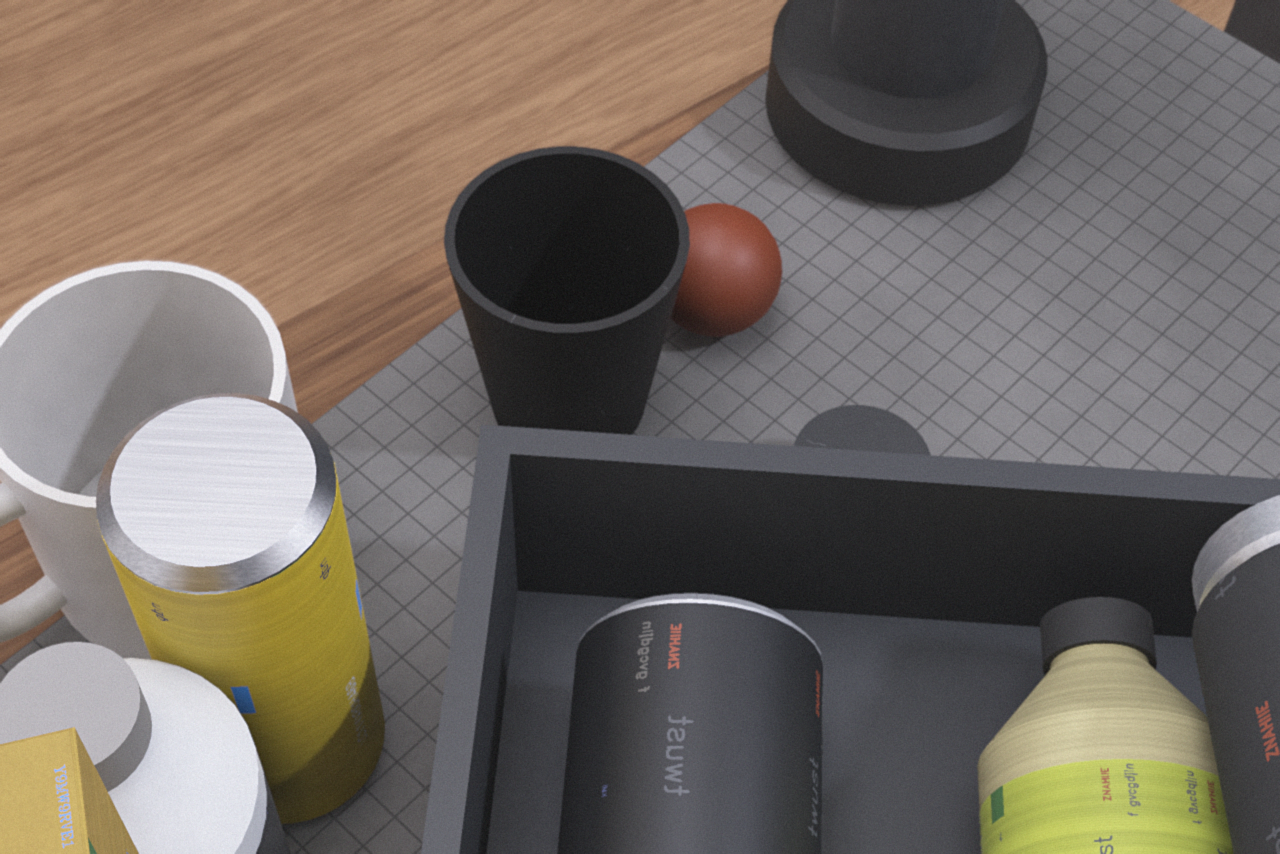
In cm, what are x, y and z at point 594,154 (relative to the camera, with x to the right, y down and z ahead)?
(-1.3, -8.0, 54.2)

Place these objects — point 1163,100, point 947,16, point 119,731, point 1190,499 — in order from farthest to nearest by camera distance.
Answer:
point 1163,100 → point 947,16 → point 1190,499 → point 119,731

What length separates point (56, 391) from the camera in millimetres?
524

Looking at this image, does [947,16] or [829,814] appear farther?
[947,16]

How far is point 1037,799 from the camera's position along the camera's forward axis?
449mm

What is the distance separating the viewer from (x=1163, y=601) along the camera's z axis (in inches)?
20.67

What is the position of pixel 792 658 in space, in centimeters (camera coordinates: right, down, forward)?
(3.9, 5.9, 47.0)

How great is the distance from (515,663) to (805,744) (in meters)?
0.104

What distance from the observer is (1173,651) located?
53.8cm

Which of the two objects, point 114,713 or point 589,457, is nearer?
point 114,713

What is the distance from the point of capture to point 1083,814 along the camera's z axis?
44.0 centimetres

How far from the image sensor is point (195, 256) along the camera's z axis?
1.744m

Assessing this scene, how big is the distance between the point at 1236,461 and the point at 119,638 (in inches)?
13.55

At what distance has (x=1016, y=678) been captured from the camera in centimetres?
53.2

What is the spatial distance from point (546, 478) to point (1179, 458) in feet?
0.702

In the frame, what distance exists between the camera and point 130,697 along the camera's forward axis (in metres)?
0.376

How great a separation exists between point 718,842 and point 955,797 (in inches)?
4.12

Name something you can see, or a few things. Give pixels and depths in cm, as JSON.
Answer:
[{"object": "ball", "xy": [726, 271], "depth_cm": 57.2}, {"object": "cup", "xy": [567, 270], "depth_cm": 57.5}]
